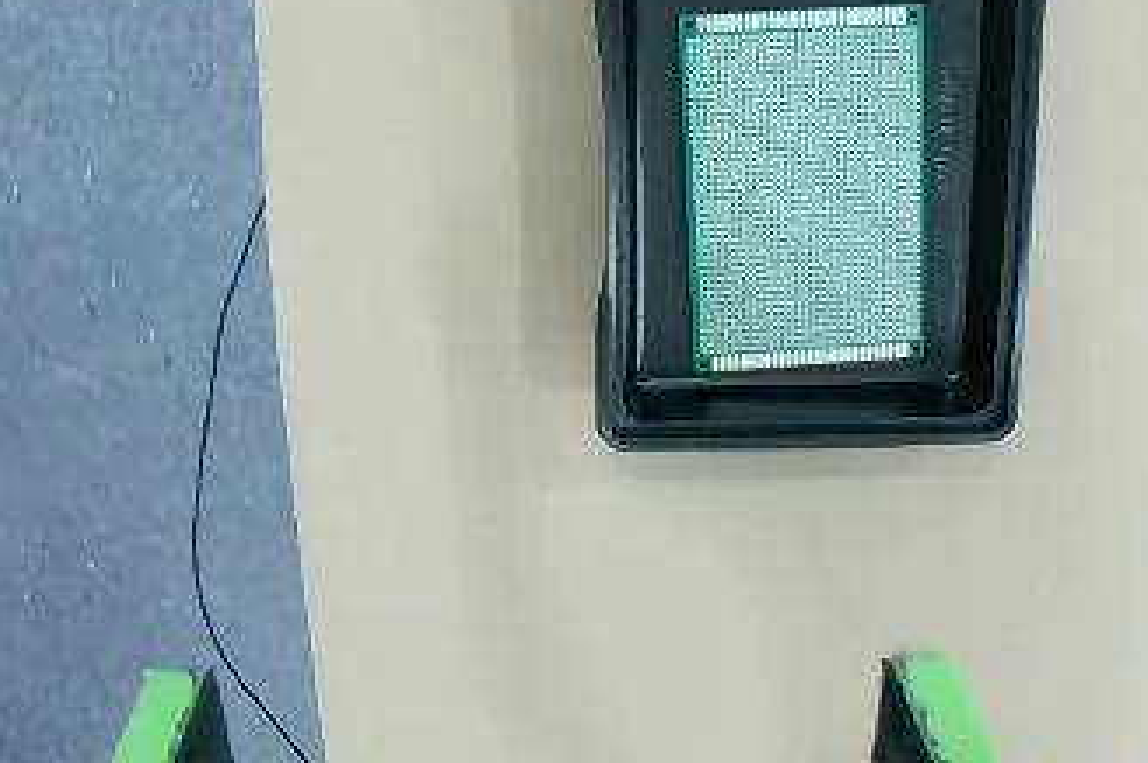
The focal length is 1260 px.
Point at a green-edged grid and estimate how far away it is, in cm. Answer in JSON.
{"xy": [806, 96], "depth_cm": 39.7}
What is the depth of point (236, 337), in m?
1.32
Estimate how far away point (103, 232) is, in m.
1.29
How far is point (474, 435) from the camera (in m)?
0.43
